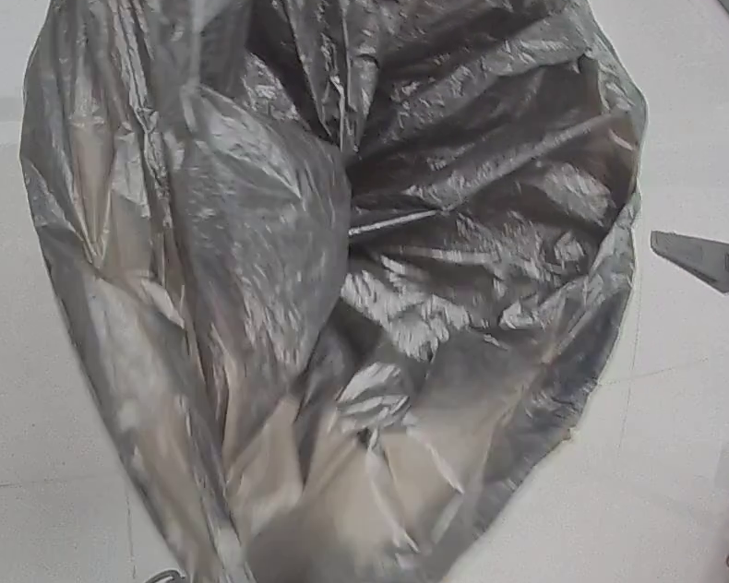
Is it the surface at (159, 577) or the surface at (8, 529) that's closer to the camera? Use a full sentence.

Between the surface at (159, 577) and the surface at (8, 529), the lens is nearest to the surface at (8, 529).

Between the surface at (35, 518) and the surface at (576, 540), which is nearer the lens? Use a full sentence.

Comparing how far the surface at (576, 540) and the surface at (35, 518) are from the camera, the nearer is the surface at (35, 518).

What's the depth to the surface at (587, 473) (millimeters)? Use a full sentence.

Looking through the camera, the surface at (587, 473) is about 711 millimeters away.

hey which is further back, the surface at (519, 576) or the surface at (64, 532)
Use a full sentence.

Comparing how far the surface at (519, 576) and the surface at (64, 532) are from the camera, the farther is the surface at (519, 576).

